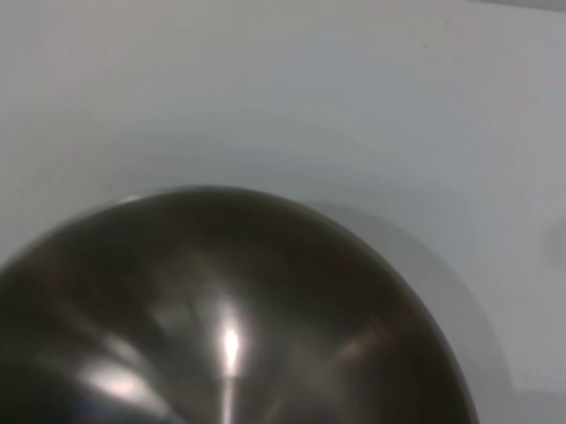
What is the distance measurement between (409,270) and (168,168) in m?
0.157

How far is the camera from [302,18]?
0.364m

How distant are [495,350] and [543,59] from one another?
0.568ft

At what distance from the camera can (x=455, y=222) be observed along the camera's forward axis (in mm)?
292

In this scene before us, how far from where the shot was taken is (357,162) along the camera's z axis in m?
0.315

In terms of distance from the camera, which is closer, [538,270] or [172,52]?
[538,270]

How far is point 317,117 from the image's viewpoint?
331 mm

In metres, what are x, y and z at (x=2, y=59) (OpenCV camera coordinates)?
(-0.202, -0.108, 0.380)

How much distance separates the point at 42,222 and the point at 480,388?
26.3cm

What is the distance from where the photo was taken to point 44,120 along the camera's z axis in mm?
356

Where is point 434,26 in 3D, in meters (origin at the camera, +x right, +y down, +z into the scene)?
(0.092, -0.118, 0.340)

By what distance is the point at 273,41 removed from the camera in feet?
1.182

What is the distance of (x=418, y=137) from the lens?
0.314 metres

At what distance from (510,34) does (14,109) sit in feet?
1.057

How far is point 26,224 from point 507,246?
0.277m

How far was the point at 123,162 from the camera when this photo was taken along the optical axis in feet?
1.103

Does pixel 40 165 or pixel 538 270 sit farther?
pixel 40 165

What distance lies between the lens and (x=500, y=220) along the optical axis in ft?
0.949

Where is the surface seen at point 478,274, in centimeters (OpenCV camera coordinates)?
(9.8, 3.2, 28.1)

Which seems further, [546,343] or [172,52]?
[172,52]

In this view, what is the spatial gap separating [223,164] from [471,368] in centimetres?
17.9
